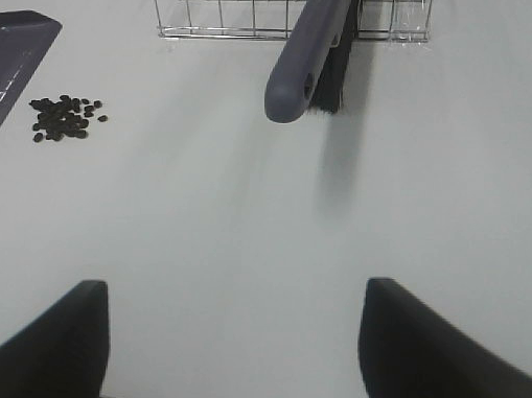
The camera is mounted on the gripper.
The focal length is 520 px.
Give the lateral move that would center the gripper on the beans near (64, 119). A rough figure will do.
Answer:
left: 16 cm
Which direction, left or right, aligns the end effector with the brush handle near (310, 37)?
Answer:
right
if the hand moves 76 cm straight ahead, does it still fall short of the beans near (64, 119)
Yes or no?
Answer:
no
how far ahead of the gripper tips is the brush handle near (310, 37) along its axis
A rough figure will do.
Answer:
about 27 cm
